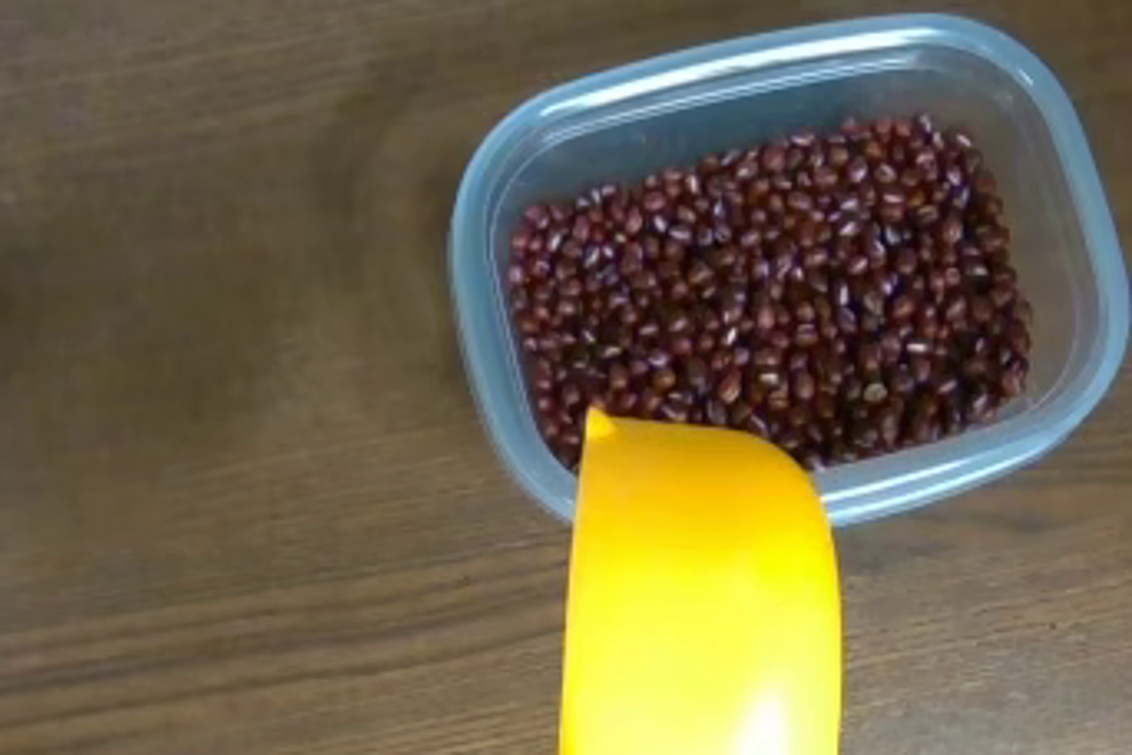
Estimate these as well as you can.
Report the depth value at the bean-filled bowl.

0.293 m

Give me the width of the bean-filled bowl, please.

0.162 m

